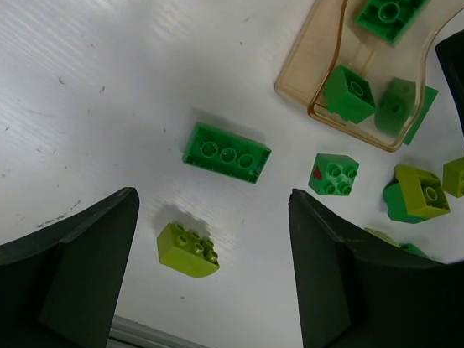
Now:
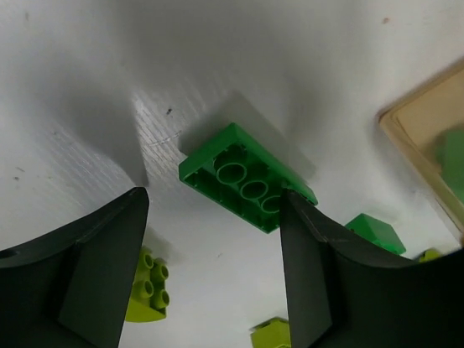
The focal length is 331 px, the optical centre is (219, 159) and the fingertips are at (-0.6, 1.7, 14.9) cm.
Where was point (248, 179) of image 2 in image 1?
[221, 149]
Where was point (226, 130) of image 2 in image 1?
[195, 127]
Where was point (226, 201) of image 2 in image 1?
[216, 168]
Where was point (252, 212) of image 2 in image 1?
[236, 171]
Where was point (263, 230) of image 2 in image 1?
[249, 182]
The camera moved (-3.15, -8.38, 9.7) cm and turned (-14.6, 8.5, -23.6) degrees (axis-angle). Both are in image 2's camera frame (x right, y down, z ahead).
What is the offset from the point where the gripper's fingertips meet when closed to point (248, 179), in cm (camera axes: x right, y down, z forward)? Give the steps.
In image 1: (221, 149)
Lens distortion: small
Corrected for the turn = (221, 149) rotated by (14.6, -8.5, 23.6) degrees = (194, 55)
Parallax in y = 55 - 179 = -124 px
Pixels from centre = 55 - 159 = -104 px
Depth = (focal length · move down - pixels from centre · move ahead) / parallax = (331 · (-8.38) - (-104) · 9.7) / (-124) = (-2773.78 - (-1008.8)) / (-124) = -1764.98 / (-124) = 14.2 cm
Right of the camera = (x - centre x) · depth / focal length = (248 - 219) · 14.2 / 331 = 1.2 cm
Down from the camera = (y - centre y) · depth / focal length = (179 - 159) · 14.2 / 331 = 0.9 cm
From the fingertips = (right, down, depth) - fingertips = (1.2, 0.9, 14.2) - (-0.6, 1.7, 14.9) = (1.8, -0.8, -0.7) cm
Between the fingers? maybe
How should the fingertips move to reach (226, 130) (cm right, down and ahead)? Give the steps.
In image 1: (195, 127)
Lens distortion: small
Corrected for the turn = (195, 127) rotated by (14.6, -8.5, 23.6) degrees = (177, 20)
Parallax in y = 20 - 130 = -110 px
Pixels from centre = 20 - 159 = -139 px
Depth = (focal length · move down - pixels from centre · move ahead) / parallax = (331 · (-8.38) - (-139) · 9.7) / (-110) = (-2773.78 - (-1348.3)) / (-110) = -1425.48 / (-110) = 13.0 cm
Right of the camera = (x - centre x) · depth / focal length = (226 - 219) · 13.0 / 331 = 0.3 cm
Down from the camera = (y - centre y) · depth / focal length = (130 - 159) · 13.0 / 331 = -1.1 cm
From the fingertips = (right, down, depth) - fingertips = (0.3, -1.1, 13.0) - (-0.6, 1.7, 14.9) = (0.9, -2.8, -1.9) cm
Between the fingers? no
